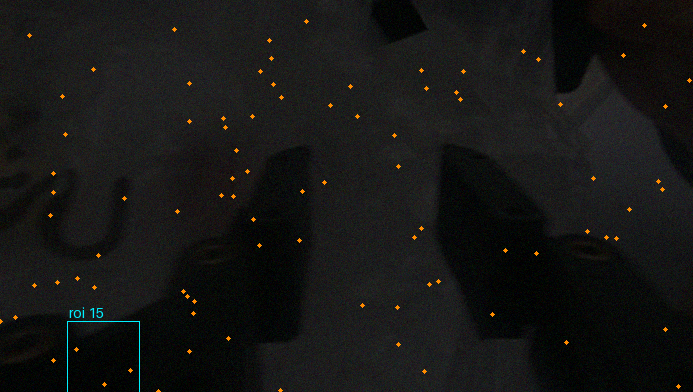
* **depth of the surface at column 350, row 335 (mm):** 257
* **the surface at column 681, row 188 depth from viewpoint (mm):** 425
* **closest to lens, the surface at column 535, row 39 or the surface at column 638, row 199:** surface at column 535, row 39
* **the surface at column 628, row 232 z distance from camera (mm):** 371
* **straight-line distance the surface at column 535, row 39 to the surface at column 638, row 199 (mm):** 324
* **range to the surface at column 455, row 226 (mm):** 101
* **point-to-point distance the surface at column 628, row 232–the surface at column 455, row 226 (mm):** 345
